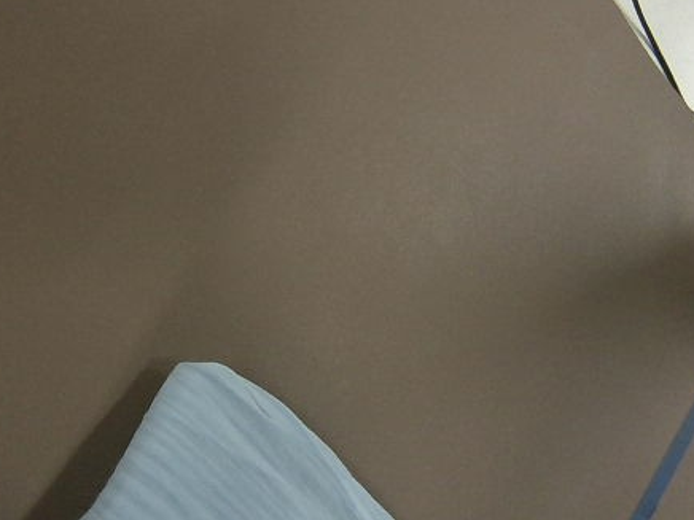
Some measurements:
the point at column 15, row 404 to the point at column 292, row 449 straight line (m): 0.090
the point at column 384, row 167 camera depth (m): 0.285
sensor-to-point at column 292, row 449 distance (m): 0.251
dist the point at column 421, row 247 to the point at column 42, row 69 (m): 0.152
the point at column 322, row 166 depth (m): 0.270
